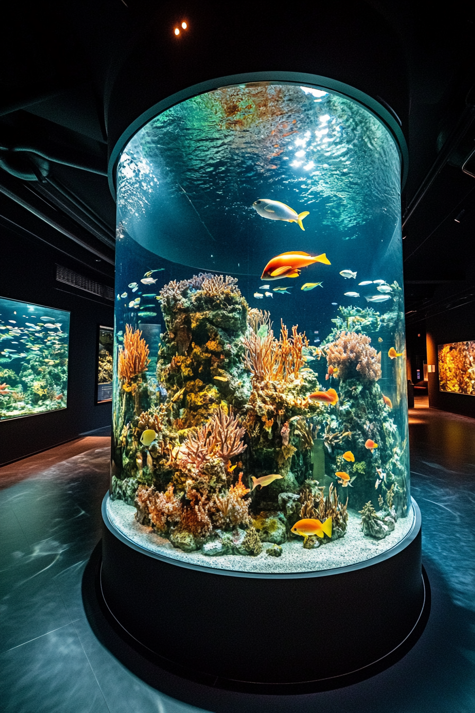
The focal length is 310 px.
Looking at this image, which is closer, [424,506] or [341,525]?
[341,525]

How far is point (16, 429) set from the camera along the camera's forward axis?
7117 mm

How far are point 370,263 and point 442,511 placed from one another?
12.9 feet

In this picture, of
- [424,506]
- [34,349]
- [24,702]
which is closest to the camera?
[24,702]

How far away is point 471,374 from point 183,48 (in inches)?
550

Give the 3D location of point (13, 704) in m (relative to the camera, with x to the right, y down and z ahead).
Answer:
(-1.33, 2.07, 1.84)

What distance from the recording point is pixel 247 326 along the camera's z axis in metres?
2.61

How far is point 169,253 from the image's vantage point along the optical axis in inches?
108

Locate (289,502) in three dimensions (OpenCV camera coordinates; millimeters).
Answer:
(398, 1122, 2391)

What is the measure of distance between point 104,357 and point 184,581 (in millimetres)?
9550

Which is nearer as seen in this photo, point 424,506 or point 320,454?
point 320,454

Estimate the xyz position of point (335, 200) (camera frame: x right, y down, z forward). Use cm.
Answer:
(89, -141, 280)

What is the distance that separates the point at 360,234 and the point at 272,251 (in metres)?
0.85

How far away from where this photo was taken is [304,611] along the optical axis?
1963mm

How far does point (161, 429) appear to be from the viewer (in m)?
2.53

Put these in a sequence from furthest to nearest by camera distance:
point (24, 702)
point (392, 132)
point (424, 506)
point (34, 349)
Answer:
1. point (34, 349)
2. point (424, 506)
3. point (392, 132)
4. point (24, 702)

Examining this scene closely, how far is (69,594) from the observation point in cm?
280

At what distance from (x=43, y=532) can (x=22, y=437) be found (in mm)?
4269

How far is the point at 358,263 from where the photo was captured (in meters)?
2.51

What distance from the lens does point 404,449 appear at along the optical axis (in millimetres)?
2711

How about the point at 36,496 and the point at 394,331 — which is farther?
the point at 36,496

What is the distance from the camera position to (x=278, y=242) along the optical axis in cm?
255

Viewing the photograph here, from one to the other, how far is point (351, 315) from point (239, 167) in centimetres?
156
